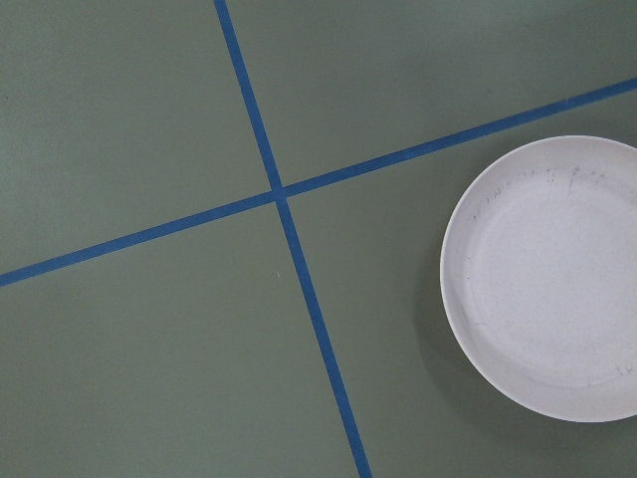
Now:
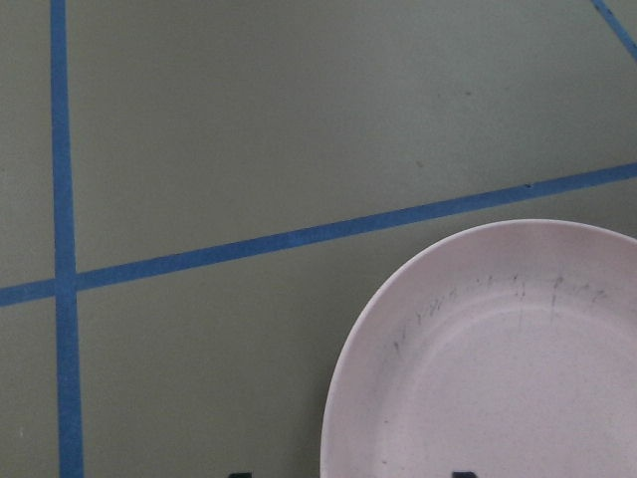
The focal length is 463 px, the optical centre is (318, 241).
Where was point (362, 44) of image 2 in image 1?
out of view
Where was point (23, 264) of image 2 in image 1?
[250, 183]
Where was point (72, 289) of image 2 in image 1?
[283, 196]
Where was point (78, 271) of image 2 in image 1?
[283, 185]
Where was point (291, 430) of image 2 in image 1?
[417, 265]
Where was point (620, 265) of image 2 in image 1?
[615, 161]
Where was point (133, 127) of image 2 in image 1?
[292, 81]
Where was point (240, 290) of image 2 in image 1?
[379, 189]
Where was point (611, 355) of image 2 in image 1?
[602, 214]
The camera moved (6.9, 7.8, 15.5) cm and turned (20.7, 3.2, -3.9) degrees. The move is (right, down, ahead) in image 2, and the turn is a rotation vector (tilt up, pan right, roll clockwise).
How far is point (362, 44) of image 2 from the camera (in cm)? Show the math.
Same point in image 1: out of view, so can't triangulate
Depth by eye ≈ 32.4 cm
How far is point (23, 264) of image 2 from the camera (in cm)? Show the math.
Same point in image 1: (250, 183)
Lens distortion: small
Corrected for the turn = (250, 183) rotated by (-20.7, -3.2, 3.9) degrees = (220, 347)
Shift in x = 220 - 23 = 197 px
Pixels from centre = 220 - 318 = -98 px
Depth = (focal length × move right - pixels from centre × move ahead) / shift = (463 × 6.9 - (-98) × 15.5) / 197 = (3194.7 - (-1519)) / 197 = 4713.7 / 197 = 23.9 cm
